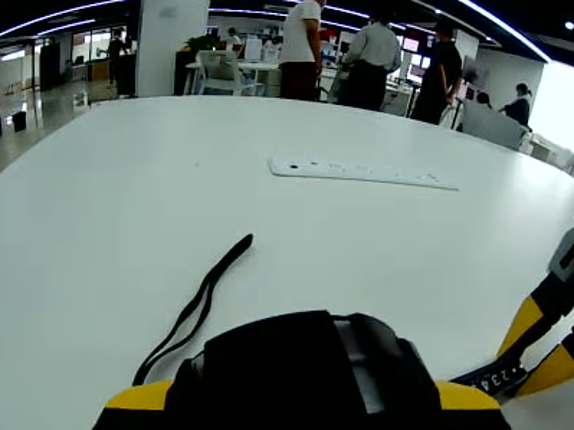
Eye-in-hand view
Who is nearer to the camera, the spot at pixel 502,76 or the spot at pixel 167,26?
the spot at pixel 167,26
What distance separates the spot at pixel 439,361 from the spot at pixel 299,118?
60.3 cm
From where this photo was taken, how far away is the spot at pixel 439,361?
15.4 cm
